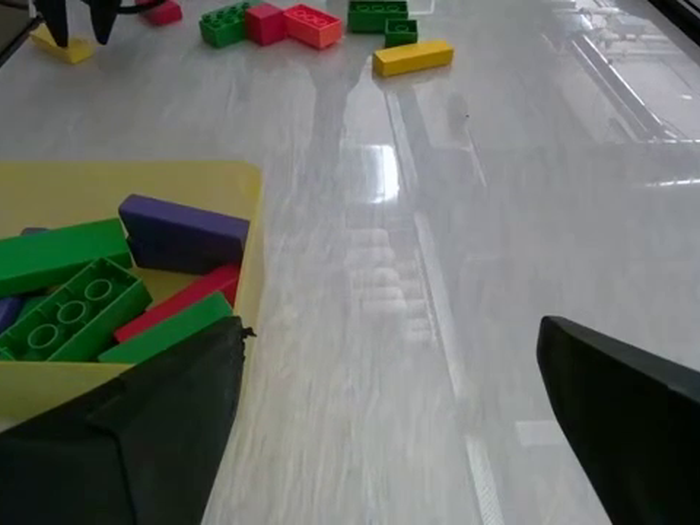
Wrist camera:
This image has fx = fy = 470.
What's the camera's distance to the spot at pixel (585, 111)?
42.9 centimetres
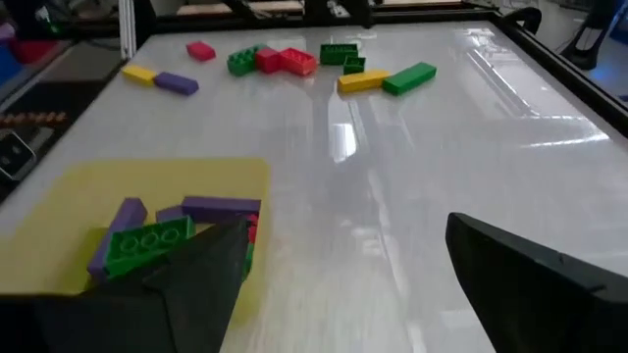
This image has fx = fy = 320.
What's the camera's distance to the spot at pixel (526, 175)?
36.0 centimetres
